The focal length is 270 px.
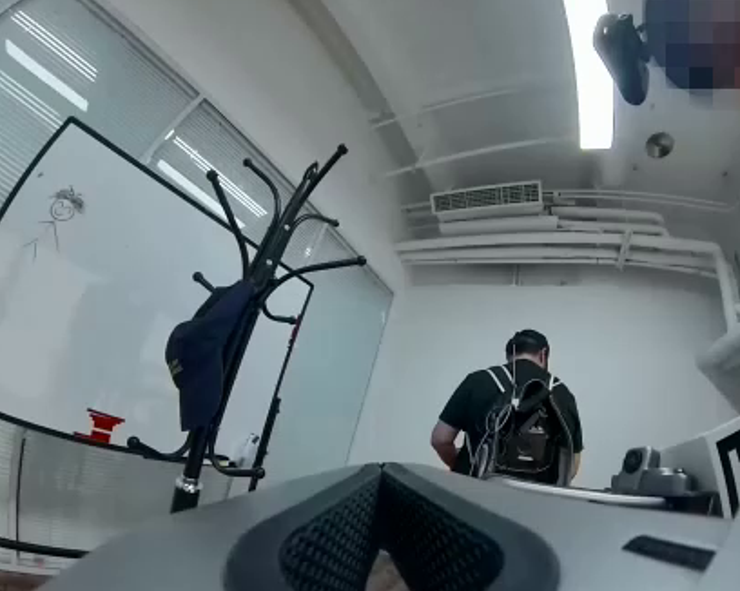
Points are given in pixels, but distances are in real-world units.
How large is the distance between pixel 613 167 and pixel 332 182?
7.147ft

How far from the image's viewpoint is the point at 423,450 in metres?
1.966

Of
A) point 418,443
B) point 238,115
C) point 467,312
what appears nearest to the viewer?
point 238,115

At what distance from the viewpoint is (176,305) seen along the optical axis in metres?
0.864

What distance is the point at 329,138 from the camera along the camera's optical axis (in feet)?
6.449

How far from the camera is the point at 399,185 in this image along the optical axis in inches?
107.78

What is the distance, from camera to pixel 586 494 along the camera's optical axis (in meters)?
0.090

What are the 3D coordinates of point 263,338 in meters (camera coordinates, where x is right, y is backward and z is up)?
(-0.459, -1.132, -0.177)

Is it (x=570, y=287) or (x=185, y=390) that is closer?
(x=185, y=390)

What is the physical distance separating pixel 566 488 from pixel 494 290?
257.1cm

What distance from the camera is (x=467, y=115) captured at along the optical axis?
1914 mm

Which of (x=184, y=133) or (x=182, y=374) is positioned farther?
(x=184, y=133)

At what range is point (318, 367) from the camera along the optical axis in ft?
6.318

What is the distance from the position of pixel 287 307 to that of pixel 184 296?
461 mm

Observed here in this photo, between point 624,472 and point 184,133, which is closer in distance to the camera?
point 624,472

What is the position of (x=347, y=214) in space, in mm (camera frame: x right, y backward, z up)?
(-180, -2144, 639)

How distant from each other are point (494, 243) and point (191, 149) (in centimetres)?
220.2

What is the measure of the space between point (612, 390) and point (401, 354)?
5.891 feet

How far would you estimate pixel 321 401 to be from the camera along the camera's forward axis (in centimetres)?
193.6

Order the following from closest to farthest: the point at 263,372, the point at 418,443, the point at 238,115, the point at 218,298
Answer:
1. the point at 218,298
2. the point at 263,372
3. the point at 238,115
4. the point at 418,443

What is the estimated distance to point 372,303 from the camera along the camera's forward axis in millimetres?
2470

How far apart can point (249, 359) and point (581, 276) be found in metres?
2.658

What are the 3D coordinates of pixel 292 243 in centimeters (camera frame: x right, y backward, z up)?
(-50.0, -175.8, 34.1)
